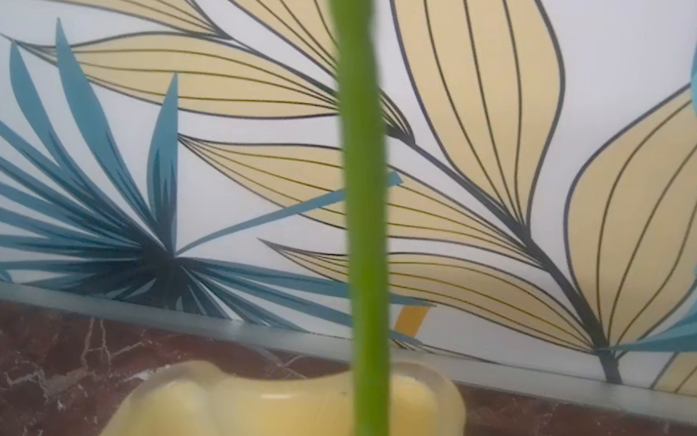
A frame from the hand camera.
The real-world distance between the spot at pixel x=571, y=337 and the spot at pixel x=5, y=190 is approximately 483mm.
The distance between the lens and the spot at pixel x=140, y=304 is 518mm.
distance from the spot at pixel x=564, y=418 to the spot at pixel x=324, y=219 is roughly 207mm
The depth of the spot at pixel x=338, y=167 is 355mm.
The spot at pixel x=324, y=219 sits 386mm from the camera.
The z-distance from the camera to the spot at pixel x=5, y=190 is 478mm.
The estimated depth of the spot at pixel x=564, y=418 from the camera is 362mm.
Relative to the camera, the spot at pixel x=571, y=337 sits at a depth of 384mm.
